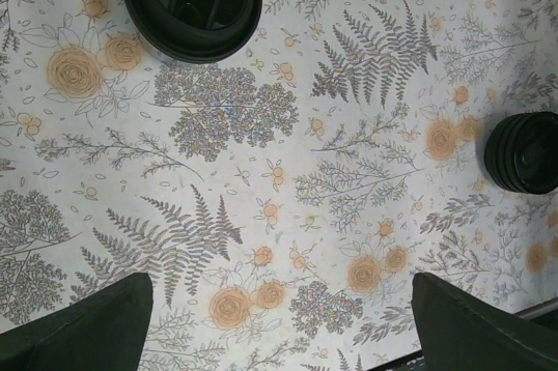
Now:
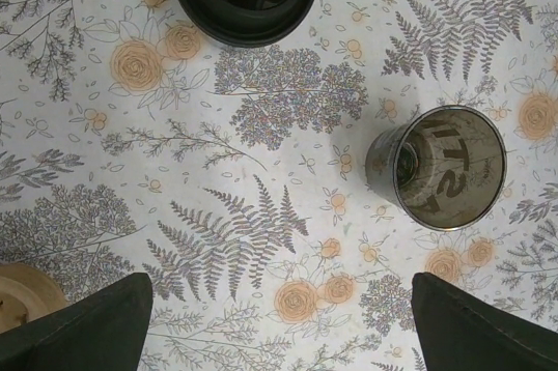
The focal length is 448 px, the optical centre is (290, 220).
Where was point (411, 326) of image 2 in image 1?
[338, 329]
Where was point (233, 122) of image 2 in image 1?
[172, 133]
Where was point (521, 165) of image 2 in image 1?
[429, 182]
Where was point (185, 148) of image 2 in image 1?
[123, 157]
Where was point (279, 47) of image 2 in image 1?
[218, 64]
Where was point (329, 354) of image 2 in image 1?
[261, 358]
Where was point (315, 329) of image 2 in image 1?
[248, 333]
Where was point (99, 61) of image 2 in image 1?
[35, 66]
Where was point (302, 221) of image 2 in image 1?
[236, 230]
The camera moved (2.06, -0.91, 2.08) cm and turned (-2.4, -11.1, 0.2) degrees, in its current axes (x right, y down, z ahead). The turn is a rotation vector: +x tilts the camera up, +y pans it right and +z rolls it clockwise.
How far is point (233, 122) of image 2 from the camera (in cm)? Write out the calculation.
In image 1: (172, 133)
Lens distortion: small
With the camera's turn undone = (172, 133) rotated by (2.4, 11.1, -0.2) degrees = (260, 117)
Shift in x = 260 - 233 = 27 px
Pixels from centre = 260 - 290 = -30 px
Depth = (focal length · move right - pixels from centre · move ahead) / shift = (448 · 2.06 - (-30) · 2.08) / 27 = (922.88 - (-62.4)) / 27 = 985.28 / 27 = 36.5 cm
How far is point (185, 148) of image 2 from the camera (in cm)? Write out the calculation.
In image 1: (123, 157)
Lens distortion: small
With the camera's turn undone = (123, 157) rotated by (2.4, 11.1, -0.2) degrees = (215, 142)
Shift in x = 215 - 185 = 30 px
Pixels from centre = 215 - 290 = -75 px
Depth = (focal length · move right - pixels from centre · move ahead) / shift = (448 · 2.06 - (-75) · 2.08) / 30 = (922.88 - (-156)) / 30 = 1078.88 / 30 = 36.0 cm
